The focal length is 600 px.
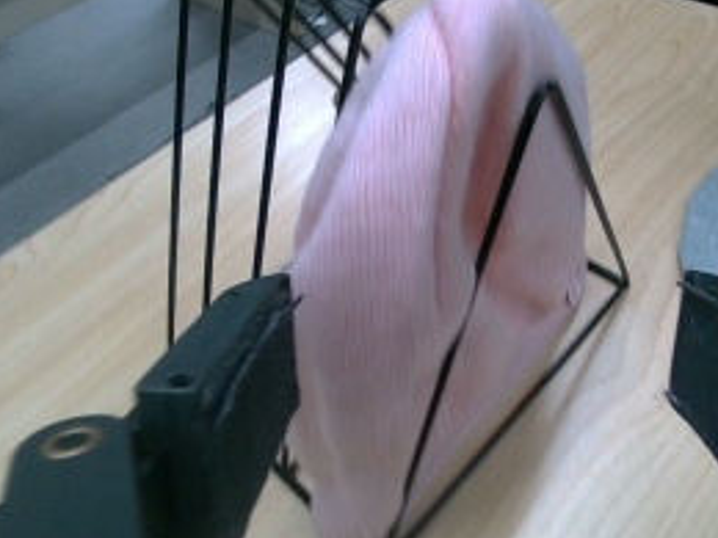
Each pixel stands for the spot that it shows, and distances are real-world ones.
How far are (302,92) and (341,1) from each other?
139.7 centimetres

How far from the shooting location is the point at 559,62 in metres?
0.146

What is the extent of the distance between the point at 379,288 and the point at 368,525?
0.124m

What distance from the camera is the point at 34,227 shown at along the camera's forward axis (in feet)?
4.334

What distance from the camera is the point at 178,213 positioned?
1.203 feet

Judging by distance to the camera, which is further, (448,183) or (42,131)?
(42,131)

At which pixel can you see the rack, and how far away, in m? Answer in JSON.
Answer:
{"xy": [498, 211], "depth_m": 0.155}

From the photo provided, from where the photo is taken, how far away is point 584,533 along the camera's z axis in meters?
0.236

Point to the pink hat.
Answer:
(418, 280)

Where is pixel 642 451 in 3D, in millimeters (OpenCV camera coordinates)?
(126, 81, 252)

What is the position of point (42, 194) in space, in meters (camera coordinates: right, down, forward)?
(-0.688, -0.163, 1.387)

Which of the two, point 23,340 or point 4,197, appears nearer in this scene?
point 23,340

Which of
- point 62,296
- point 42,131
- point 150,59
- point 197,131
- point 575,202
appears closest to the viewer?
point 575,202

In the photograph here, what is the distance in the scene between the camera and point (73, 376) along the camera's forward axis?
0.333m

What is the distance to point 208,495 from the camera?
7.4 centimetres

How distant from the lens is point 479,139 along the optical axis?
0.426ft

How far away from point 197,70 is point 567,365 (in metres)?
1.537

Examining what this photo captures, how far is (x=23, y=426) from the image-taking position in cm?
31.8

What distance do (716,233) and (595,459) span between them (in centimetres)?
15.2
